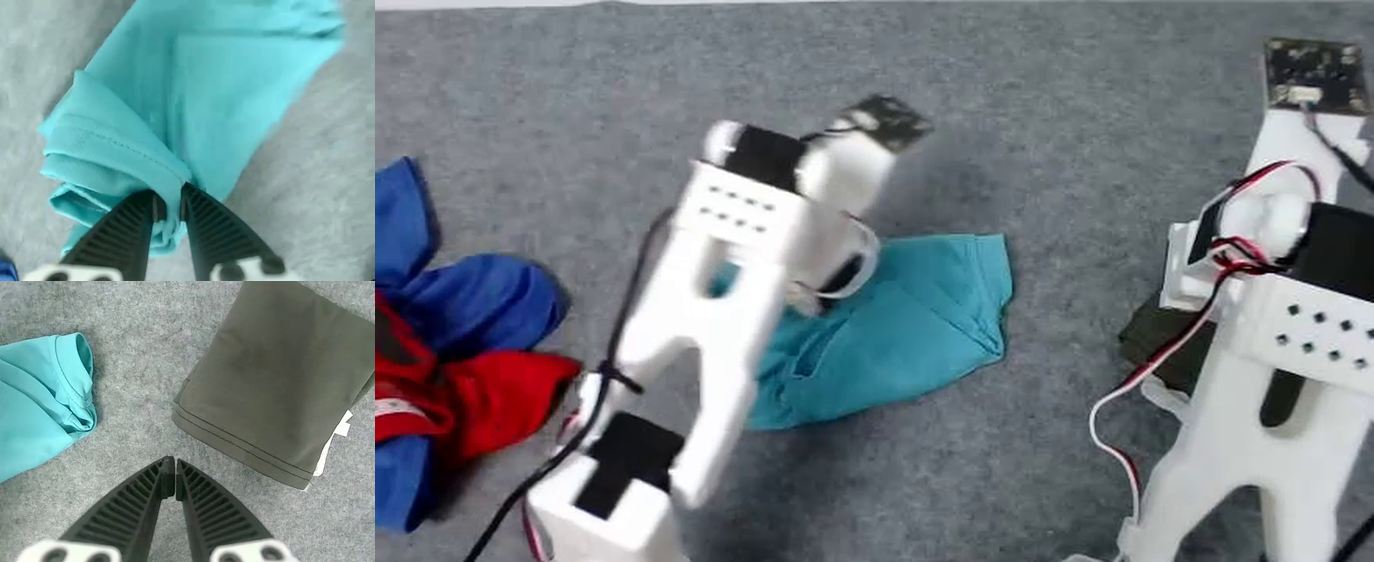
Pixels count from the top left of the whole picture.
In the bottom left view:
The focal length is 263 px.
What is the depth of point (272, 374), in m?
0.240
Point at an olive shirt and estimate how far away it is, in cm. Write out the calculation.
Location: (281, 380)
Endpoints: (233, 458), (328, 300)
Size in pixels = √((328 − 233)² + (458 − 300)²) = 184 px
Real size ≈ 16.2 cm
Distance = focal length × real size ÷ size in pixels = 263 × 16.2 ÷ 184 = 23.2 cm
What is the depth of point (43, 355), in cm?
25.1
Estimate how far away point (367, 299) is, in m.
0.280
